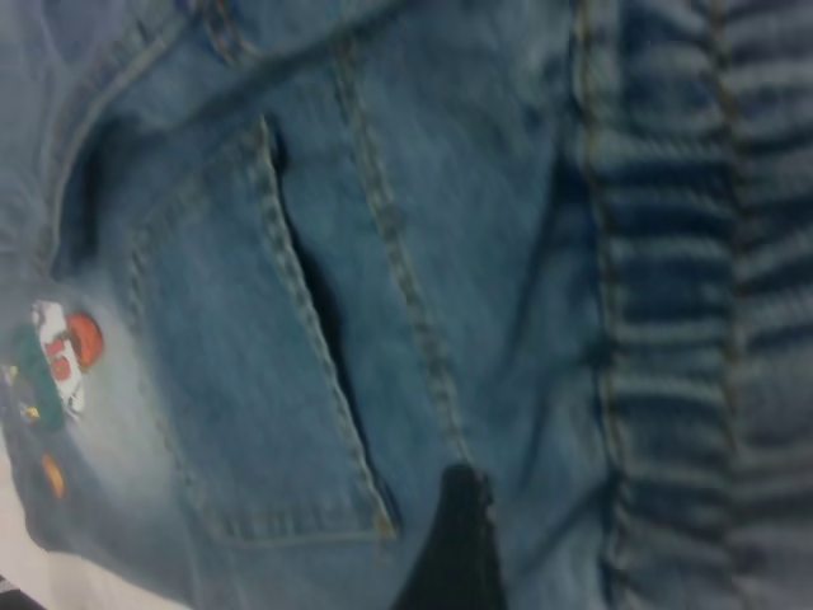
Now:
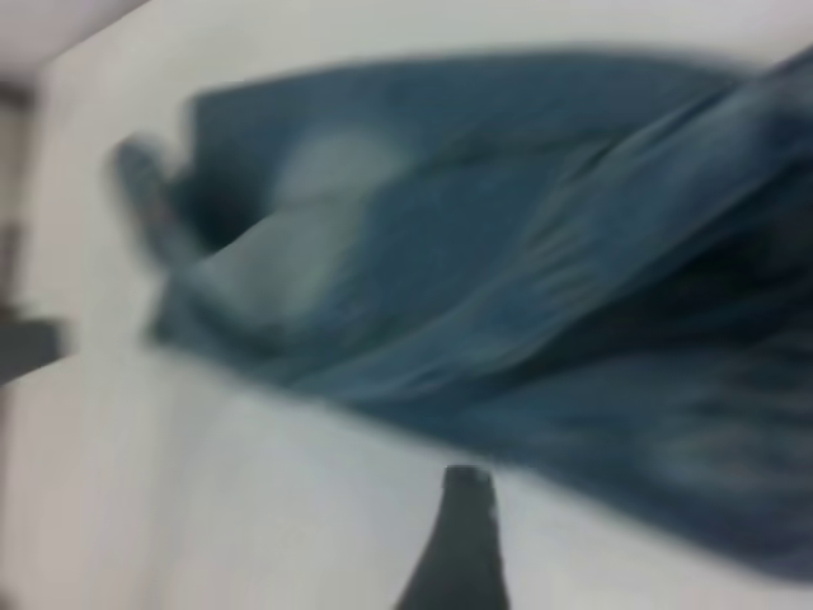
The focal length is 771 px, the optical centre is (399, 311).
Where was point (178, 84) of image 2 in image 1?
out of view
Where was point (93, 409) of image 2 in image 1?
out of view
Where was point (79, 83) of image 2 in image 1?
out of view
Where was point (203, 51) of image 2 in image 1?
out of view
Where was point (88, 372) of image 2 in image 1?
out of view
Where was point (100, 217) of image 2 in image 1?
out of view
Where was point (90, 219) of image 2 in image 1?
out of view
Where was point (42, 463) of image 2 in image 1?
out of view
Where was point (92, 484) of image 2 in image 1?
out of view
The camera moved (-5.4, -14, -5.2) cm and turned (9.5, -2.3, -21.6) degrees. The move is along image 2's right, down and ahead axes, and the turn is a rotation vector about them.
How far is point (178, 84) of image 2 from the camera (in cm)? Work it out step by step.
Same point in image 1: out of view, so can't triangulate
Depth by eye ≈ 55.5 cm
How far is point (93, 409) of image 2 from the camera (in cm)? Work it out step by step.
Same point in image 1: out of view, so can't triangulate
Depth by eye ≈ 62.7 cm
